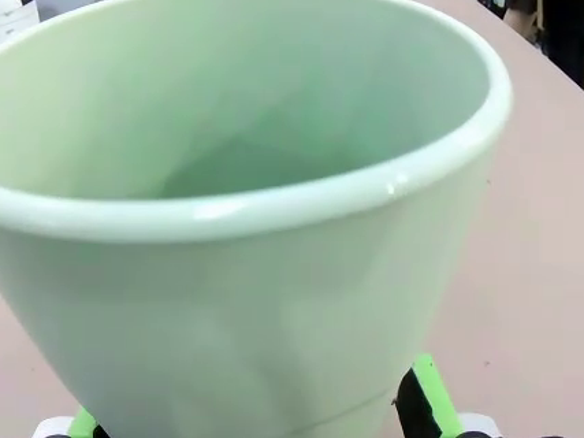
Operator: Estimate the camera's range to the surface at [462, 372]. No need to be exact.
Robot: 21 cm
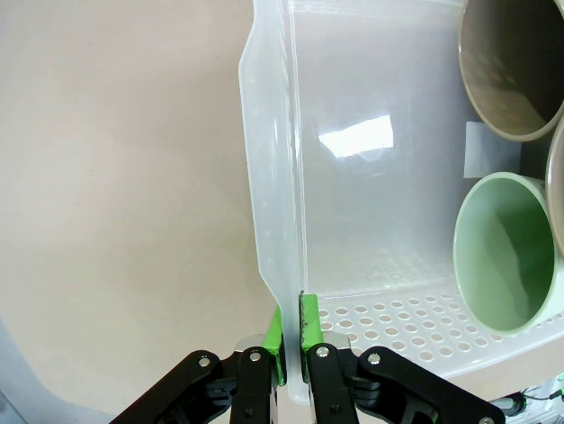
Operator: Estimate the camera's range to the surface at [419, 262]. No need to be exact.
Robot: 21 cm
